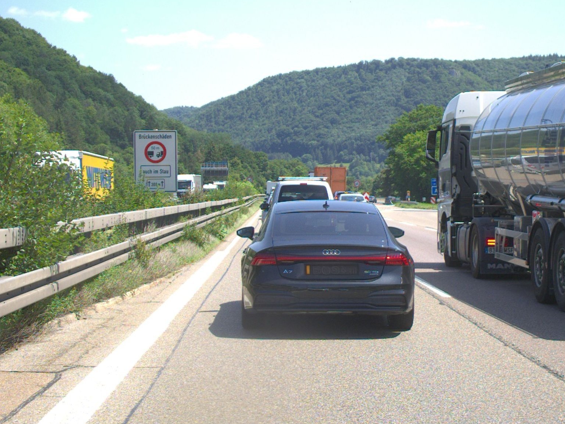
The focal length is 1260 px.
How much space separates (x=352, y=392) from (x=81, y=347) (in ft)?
12.3

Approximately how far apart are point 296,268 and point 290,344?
2.60ft

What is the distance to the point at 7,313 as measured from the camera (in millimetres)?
10482

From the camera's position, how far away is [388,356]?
38.5 ft

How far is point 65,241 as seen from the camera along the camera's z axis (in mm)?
12967

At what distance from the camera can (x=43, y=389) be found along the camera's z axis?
384 inches

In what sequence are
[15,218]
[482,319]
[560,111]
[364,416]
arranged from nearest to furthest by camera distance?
[364,416], [15,218], [482,319], [560,111]

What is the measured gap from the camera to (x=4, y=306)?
10.7 m

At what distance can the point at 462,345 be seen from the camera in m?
12.7

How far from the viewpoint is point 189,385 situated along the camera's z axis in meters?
10.0

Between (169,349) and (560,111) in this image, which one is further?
(560,111)

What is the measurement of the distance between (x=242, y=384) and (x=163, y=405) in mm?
999

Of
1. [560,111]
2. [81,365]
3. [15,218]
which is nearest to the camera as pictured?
[81,365]

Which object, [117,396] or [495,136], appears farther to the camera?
[495,136]

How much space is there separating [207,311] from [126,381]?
19.8 feet

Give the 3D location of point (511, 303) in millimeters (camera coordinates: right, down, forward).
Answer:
(3209, 1268, 17569)

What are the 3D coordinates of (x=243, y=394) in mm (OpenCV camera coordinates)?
(-291, 1371, 9535)

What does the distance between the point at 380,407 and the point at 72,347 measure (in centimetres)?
442

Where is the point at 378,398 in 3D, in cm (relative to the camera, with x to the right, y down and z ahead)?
(72, 138, 942)

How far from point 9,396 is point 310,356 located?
3.29 m

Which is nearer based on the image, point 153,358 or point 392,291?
point 153,358

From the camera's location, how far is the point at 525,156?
778 inches

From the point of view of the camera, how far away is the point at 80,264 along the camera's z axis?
557 inches
